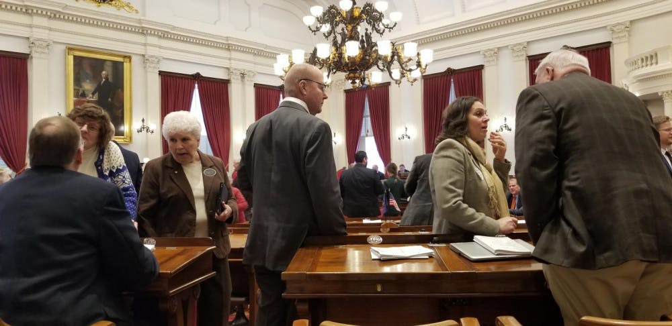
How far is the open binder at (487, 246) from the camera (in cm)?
194.3
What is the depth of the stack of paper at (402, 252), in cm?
193.4
